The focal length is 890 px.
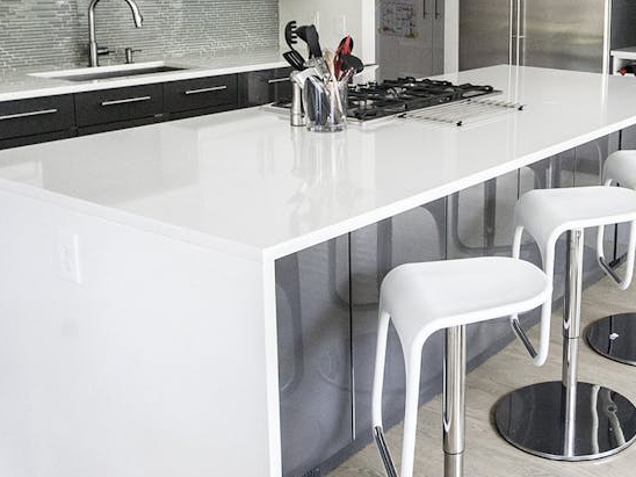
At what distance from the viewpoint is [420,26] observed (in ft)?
21.7

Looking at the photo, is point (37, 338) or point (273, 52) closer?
point (37, 338)

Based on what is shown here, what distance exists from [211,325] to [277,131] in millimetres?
1040

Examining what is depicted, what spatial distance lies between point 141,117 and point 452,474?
2.66 metres

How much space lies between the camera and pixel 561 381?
3145mm

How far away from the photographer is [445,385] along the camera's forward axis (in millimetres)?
2230

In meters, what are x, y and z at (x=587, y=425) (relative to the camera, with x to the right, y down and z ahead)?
(0.86, 0.59, 2.83)

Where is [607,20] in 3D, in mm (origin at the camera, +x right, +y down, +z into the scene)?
(1932, -1452, 5627)

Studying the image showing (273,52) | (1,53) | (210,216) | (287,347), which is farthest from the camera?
(273,52)

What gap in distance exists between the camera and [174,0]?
5142 mm

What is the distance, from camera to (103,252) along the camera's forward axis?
84.9 inches

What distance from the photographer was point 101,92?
4.14 metres

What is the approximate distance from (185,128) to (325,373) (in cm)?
95

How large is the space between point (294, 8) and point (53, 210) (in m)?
3.67

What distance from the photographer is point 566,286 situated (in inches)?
110

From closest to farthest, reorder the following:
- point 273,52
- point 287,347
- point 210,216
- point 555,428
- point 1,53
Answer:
point 210,216
point 287,347
point 555,428
point 1,53
point 273,52

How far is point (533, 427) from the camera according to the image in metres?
2.84

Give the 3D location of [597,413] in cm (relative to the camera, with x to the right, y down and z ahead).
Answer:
(92, 57, 289)

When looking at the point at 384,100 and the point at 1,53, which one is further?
the point at 1,53

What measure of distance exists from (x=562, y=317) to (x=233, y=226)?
2.06 metres

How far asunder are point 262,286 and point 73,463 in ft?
3.05

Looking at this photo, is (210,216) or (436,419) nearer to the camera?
(210,216)

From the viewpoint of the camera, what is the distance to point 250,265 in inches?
71.9
